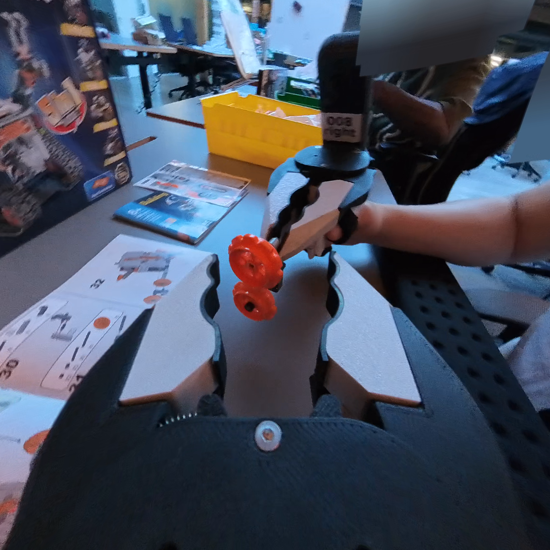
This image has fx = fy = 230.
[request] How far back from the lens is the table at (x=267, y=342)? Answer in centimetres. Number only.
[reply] 21.6
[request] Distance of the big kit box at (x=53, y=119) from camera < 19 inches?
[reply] Yes
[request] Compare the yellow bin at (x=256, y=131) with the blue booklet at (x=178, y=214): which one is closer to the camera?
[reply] blue booklet
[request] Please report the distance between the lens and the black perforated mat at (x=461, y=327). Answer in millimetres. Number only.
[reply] 238
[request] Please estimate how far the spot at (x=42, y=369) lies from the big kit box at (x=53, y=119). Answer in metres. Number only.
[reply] 0.260
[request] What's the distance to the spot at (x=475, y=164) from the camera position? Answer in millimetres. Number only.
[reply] 1028
